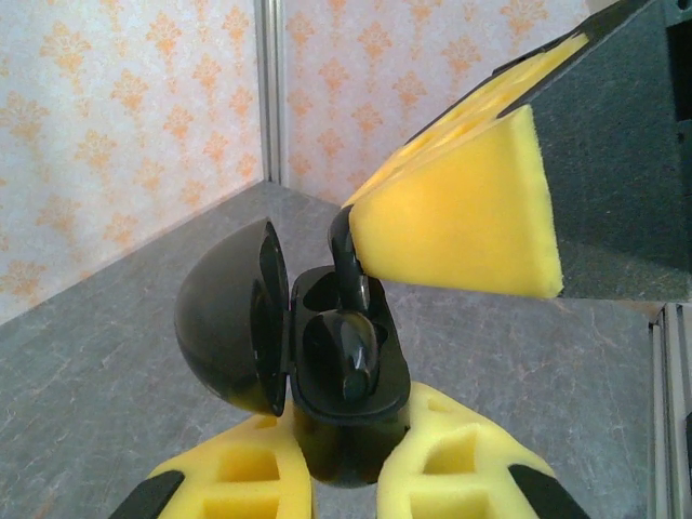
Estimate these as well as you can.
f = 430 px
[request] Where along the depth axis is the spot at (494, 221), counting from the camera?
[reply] 7.5 centimeters.
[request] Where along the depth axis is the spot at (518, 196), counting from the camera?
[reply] 7.3 centimeters.
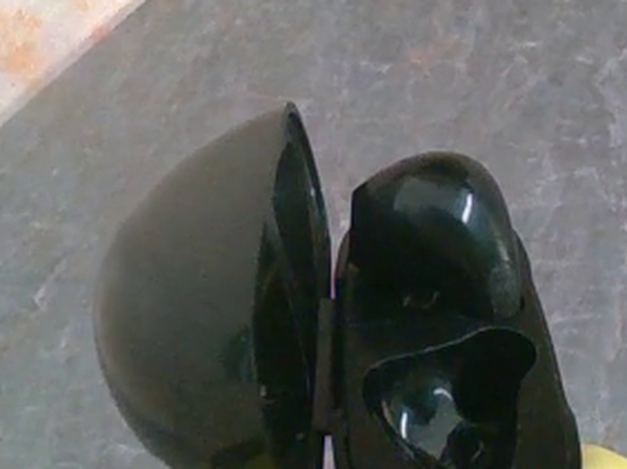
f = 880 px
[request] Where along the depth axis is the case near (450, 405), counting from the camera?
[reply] 8.0 centimeters.
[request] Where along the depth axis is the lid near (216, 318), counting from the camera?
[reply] 6.7 centimeters.
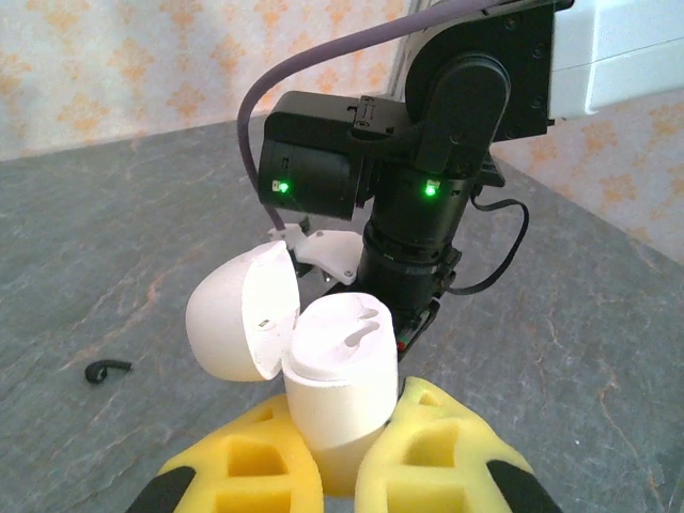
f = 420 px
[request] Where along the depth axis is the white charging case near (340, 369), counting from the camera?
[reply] 6.8 centimeters.
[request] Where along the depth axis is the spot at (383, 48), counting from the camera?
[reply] 83.7 centimeters.
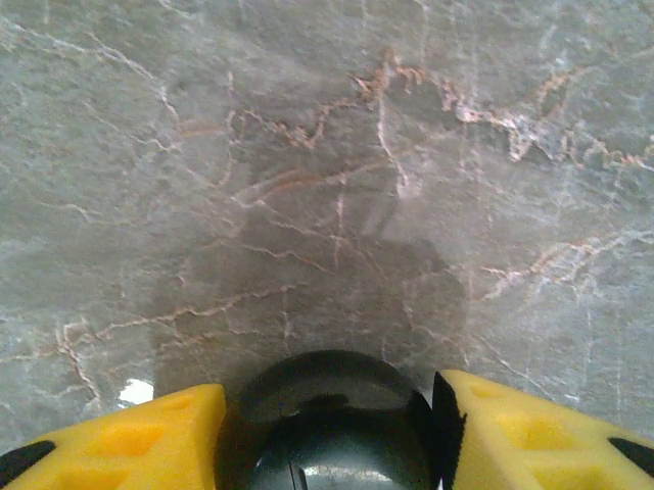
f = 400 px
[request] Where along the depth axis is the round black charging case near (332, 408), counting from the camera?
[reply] 7.6 centimeters.
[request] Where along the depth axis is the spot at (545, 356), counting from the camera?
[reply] 9.8 centimeters.
